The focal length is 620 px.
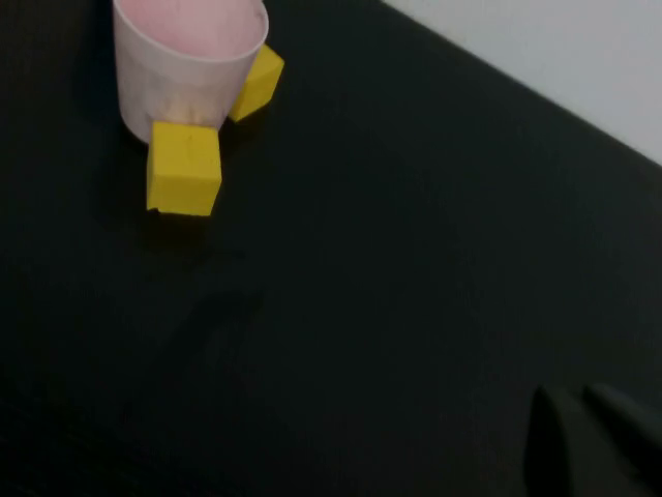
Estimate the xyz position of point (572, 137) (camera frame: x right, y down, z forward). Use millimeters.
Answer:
(212, -101, 536)

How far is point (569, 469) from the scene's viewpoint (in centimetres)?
8.6

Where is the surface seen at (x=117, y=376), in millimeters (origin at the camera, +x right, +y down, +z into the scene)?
(-97, 57, 298)

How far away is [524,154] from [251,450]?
328 mm

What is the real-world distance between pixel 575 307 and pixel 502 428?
11.9 centimetres

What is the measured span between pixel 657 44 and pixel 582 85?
2.54 inches

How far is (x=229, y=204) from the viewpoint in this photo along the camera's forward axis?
0.372m

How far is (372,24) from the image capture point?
1.701ft

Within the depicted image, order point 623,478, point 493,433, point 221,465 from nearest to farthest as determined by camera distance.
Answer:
point 623,478, point 221,465, point 493,433

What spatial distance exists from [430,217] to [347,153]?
0.073 metres

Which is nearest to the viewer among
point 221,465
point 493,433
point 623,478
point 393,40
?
point 623,478

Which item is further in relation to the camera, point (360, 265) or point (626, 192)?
point (626, 192)

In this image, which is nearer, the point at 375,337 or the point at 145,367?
the point at 145,367

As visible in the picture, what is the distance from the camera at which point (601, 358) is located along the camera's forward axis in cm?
41.7

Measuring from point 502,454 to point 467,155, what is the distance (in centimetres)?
22.4

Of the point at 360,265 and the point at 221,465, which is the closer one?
the point at 221,465

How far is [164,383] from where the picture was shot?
11.98 inches

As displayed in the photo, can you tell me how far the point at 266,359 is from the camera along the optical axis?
330 millimetres

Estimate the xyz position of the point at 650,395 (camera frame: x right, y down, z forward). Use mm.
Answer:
(216, 92, 416)

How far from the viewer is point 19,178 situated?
332mm

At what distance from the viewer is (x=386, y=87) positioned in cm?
48.3

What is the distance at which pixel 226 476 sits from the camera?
29.2 cm

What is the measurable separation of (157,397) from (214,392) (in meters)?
0.027
